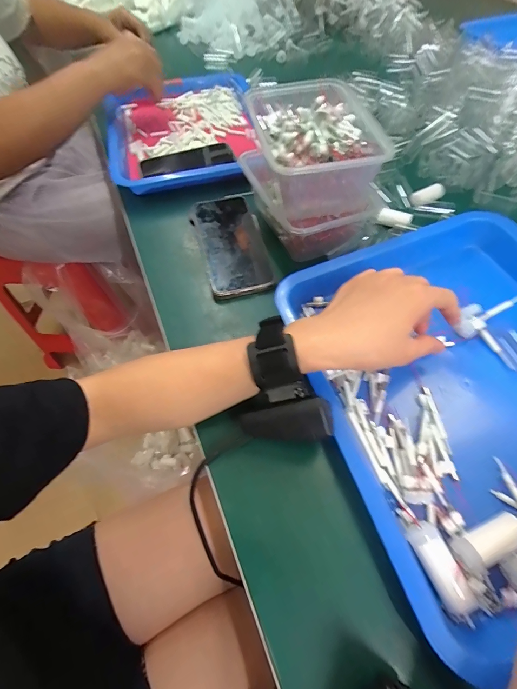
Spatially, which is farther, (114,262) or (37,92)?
(114,262)

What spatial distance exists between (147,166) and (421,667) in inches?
25.74

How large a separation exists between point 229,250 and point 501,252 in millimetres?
307

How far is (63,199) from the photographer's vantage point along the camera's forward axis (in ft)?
2.148

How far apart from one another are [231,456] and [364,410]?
125 mm

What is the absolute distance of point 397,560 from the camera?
0.735 ft

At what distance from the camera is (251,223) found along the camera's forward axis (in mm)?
420

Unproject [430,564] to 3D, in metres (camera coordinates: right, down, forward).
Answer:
(0.115, 0.147, 0.213)

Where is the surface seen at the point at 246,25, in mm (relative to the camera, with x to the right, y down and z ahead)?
(-30, -782, 783)

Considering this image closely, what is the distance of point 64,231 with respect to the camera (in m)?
0.697

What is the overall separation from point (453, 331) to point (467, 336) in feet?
0.040

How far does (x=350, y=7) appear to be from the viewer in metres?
0.799

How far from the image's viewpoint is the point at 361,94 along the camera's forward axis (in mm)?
570

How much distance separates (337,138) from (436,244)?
15.7cm

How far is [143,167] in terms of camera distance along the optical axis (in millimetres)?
517

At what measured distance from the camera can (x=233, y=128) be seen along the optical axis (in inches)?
22.02

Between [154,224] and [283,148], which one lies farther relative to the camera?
[154,224]

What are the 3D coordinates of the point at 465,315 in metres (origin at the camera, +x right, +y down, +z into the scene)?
(0.196, -0.028, 0.302)

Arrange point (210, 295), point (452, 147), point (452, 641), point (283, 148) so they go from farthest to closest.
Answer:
point (452, 147)
point (210, 295)
point (283, 148)
point (452, 641)

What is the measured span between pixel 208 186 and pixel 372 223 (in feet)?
0.793

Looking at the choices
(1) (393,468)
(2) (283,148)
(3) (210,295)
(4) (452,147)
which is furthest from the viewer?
(4) (452,147)

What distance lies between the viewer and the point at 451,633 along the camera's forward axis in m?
0.196

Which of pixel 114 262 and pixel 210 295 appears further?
pixel 114 262
